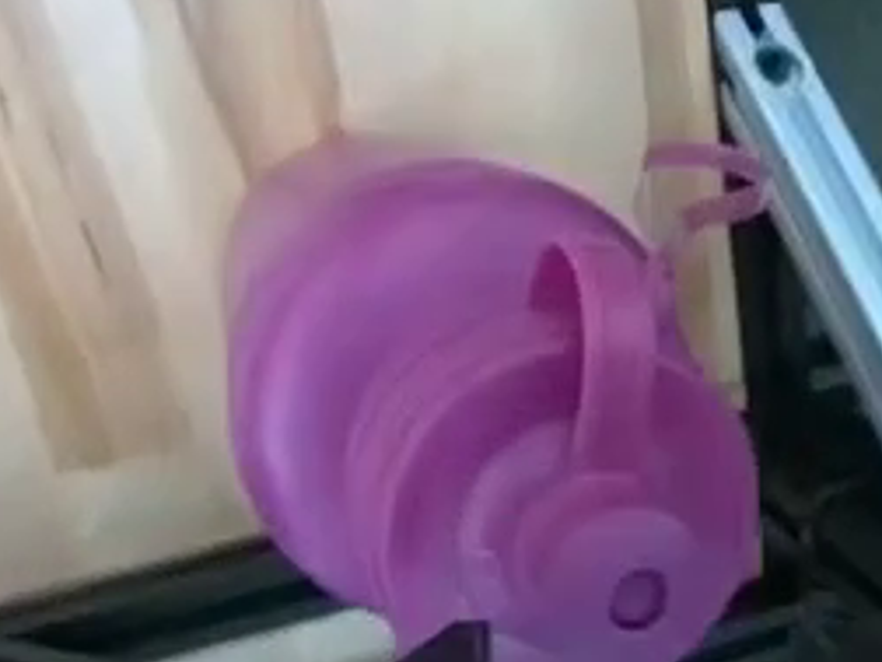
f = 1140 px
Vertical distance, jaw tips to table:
7.8 in.
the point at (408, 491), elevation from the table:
6.5 in.
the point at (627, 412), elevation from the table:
7.2 in.
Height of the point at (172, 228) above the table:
0.0 in.
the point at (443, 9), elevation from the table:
0.0 in.
